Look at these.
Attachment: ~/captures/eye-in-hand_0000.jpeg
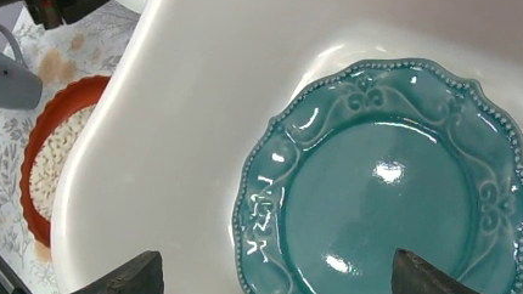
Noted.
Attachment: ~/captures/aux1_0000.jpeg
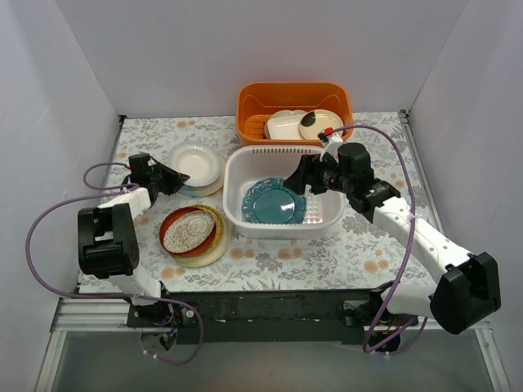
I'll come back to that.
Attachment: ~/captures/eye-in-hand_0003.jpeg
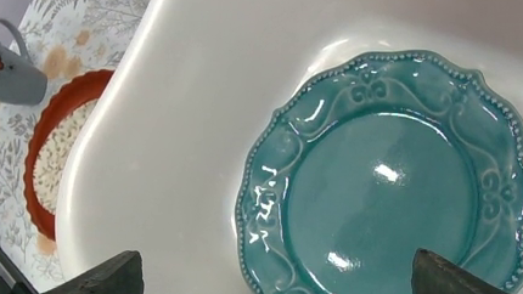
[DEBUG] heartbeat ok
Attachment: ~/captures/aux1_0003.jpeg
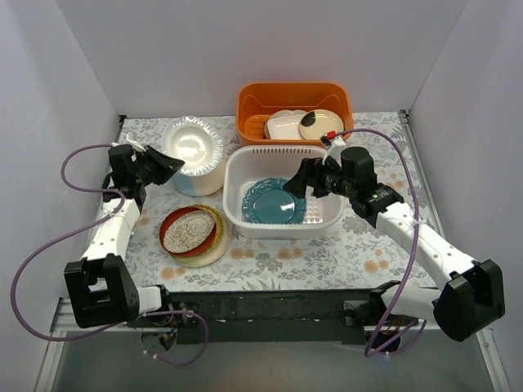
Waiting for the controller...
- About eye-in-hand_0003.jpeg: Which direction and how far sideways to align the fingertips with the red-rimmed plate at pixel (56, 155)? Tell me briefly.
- 9.0 in to the left.
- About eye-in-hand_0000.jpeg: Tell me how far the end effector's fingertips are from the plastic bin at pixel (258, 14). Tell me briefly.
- The plastic bin at pixel (258, 14) is 9.0 in away.
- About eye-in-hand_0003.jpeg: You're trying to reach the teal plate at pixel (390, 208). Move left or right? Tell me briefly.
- Right, that's it.
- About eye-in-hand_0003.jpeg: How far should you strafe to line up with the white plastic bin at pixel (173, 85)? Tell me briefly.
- My estimate is 2.9 in to the left.
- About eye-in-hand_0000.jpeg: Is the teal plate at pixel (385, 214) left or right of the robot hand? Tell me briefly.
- Right, that's it.
